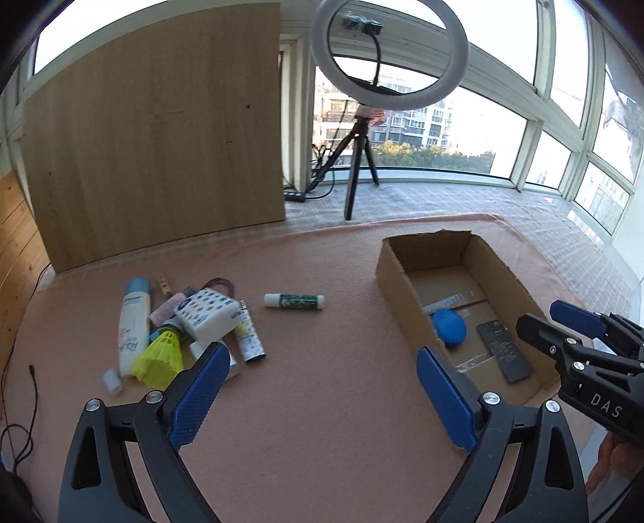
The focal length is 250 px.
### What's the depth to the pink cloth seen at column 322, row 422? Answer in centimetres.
It's about 20.1 centimetres away.

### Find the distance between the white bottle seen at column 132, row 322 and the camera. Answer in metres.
Looks like 0.229 metres.

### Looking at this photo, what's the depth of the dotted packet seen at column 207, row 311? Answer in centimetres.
Close to 22.4 centimetres.

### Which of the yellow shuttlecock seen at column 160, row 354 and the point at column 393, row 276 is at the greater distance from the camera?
The point at column 393, row 276 lies farther out.

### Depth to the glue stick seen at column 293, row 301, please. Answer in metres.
Roughly 0.287 metres.

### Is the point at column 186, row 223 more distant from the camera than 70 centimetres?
No

